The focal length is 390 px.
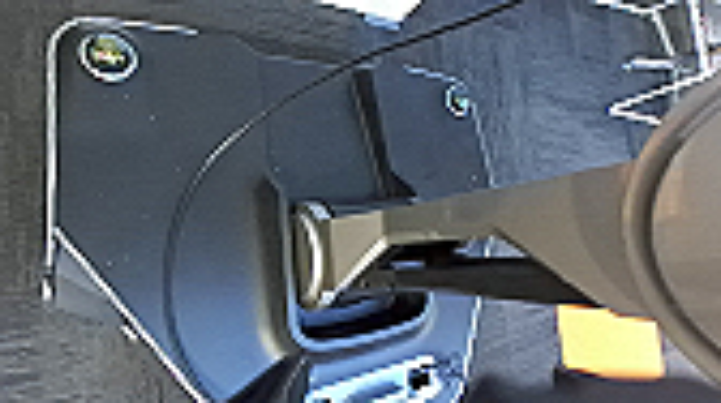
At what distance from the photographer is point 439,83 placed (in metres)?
0.73

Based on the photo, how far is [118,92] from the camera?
0.44m

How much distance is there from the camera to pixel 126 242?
0.42 meters

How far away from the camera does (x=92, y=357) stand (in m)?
0.62

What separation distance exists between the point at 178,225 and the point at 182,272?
55 mm

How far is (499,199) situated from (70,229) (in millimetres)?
413

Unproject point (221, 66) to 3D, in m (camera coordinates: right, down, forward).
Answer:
(-0.180, -0.196, 0.516)

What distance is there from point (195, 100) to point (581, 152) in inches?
54.21

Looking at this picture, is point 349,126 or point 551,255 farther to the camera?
point 349,126

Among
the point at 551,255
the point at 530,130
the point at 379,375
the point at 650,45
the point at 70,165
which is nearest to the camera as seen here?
the point at 551,255

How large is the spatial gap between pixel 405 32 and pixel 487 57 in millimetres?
318

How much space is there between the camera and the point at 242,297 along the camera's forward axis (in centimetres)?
46.4

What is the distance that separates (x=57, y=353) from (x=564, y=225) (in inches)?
28.66

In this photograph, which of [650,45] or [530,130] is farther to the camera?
[650,45]

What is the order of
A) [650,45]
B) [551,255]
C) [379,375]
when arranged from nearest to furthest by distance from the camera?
1. [551,255]
2. [379,375]
3. [650,45]

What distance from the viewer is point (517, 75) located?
1264mm

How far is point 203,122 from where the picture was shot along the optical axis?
19.41 inches

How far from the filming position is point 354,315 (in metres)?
0.55

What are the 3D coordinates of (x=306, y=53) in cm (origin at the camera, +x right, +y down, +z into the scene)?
(-11.1, -36.5, 88.6)

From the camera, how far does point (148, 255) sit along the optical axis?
424 mm

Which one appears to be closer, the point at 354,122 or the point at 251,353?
the point at 251,353

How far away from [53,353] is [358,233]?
556 millimetres

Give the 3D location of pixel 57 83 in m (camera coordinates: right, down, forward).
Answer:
(-0.321, -0.139, 0.414)
